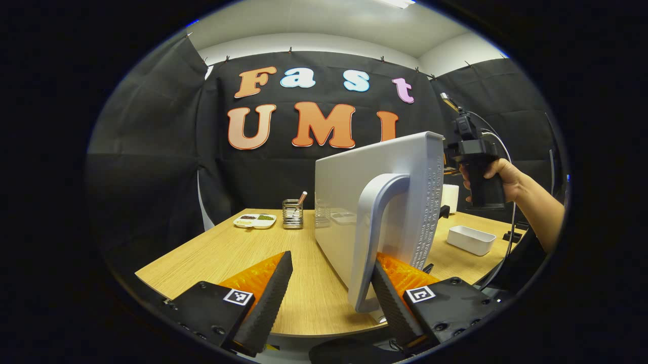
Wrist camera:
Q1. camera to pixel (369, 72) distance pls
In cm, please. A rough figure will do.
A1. Roughly 93 cm from the viewpoint.

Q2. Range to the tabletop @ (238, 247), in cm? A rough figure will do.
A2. Somewhere near 35 cm.

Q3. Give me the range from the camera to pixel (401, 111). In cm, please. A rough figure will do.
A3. About 99 cm from the camera.

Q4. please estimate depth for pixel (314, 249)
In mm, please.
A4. Approximately 396 mm.

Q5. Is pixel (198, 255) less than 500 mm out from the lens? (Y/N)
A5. Y

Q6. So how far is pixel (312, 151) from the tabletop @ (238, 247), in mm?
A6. Roughly 720 mm.

